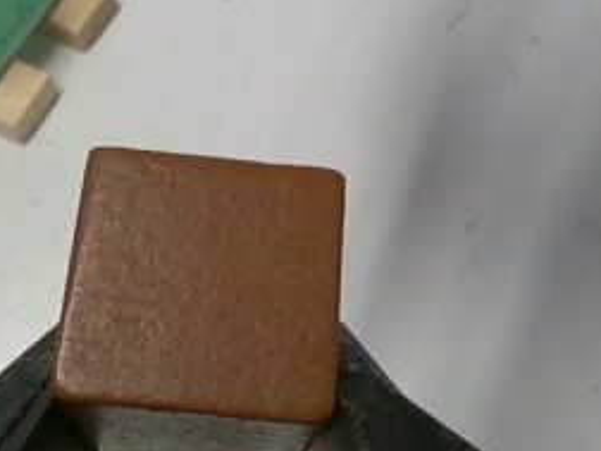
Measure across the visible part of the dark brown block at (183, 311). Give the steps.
Physical size ≈ 2.9 cm
Opposite edges: (65, 299), (338, 327)
Size in pixels = √((338 − 65)² + (327 − 299)²) = 274 px
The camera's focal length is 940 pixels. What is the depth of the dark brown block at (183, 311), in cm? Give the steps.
Distance from the camera = focal length × physical size ÷ size in pixels = 940 × 2.9 ÷ 274 = 9.9 cm
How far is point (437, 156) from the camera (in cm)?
39.7
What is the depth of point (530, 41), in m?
0.420
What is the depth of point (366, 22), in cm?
42.6
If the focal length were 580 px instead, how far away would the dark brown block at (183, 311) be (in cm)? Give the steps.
Distance from the camera = focal length × physical size ÷ size in pixels = 580 × 2.9 ÷ 274 = 6.1 cm
